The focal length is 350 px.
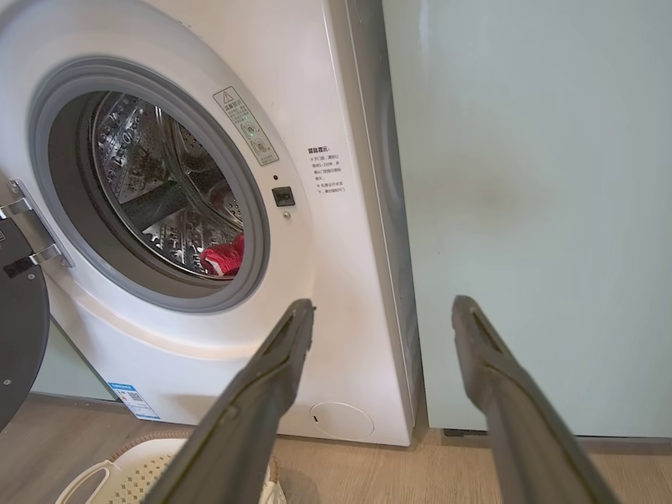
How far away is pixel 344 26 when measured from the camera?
0.283 meters

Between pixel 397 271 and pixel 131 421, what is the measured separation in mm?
778

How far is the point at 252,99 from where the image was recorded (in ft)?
1.119

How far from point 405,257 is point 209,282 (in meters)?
0.334

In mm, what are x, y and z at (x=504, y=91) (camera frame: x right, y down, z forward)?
(143, -137, 273)

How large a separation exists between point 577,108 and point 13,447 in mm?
1280

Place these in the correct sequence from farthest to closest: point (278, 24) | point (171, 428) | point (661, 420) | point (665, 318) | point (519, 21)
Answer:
point (171, 428) → point (661, 420) → point (665, 318) → point (278, 24) → point (519, 21)

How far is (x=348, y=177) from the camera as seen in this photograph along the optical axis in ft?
1.116

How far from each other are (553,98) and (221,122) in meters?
0.317

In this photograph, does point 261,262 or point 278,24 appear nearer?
point 278,24

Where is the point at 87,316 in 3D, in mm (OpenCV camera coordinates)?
(-405, 107, 602)

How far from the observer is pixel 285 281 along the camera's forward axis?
46.3cm

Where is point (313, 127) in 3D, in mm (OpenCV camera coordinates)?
(-20, -117, 325)

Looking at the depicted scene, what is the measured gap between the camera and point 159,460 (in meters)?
0.575

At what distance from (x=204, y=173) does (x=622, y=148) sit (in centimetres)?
75.3

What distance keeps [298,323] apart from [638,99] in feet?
1.096

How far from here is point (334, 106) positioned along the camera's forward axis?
31.0 centimetres

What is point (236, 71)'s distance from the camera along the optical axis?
1.049 ft

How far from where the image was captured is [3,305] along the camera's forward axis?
0.494 m

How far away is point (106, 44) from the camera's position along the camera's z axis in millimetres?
356

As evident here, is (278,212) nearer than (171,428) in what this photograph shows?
Yes

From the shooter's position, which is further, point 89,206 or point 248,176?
point 89,206

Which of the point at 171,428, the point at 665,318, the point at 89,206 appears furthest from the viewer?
the point at 171,428
